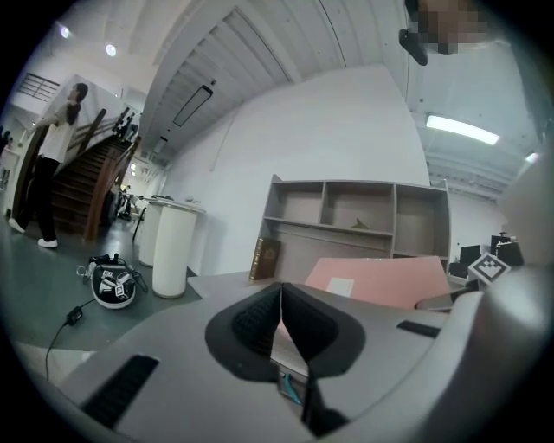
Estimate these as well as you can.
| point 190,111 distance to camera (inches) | 56.2 |
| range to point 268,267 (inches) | 27.4 |
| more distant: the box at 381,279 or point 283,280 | point 283,280 |
